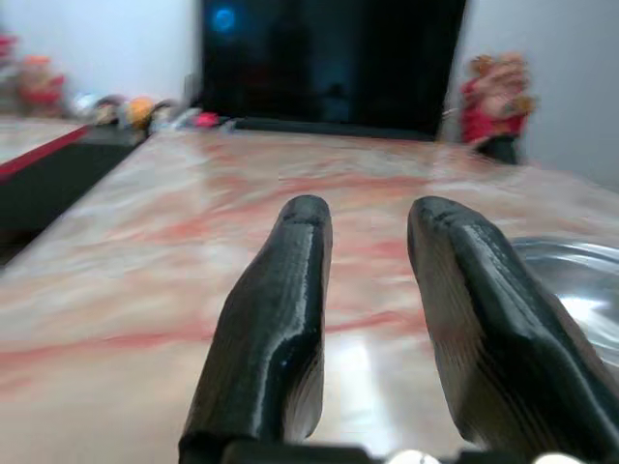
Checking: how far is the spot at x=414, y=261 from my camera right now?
Roughly 96 mm.
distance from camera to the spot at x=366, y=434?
Approximately 194 mm.
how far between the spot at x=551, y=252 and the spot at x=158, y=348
I'd say 297 mm.
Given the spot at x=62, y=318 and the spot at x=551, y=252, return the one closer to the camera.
It's the spot at x=62, y=318.
